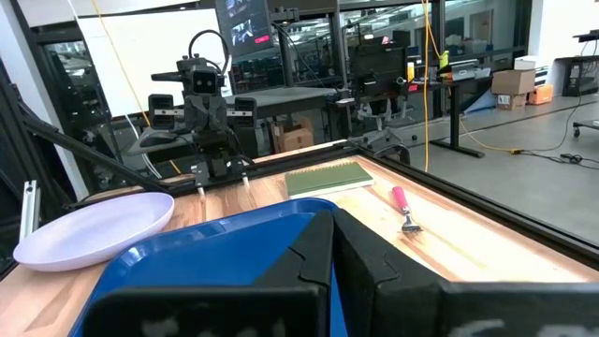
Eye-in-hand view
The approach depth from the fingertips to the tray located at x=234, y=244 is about 0.303 meters.
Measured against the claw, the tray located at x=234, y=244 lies left.
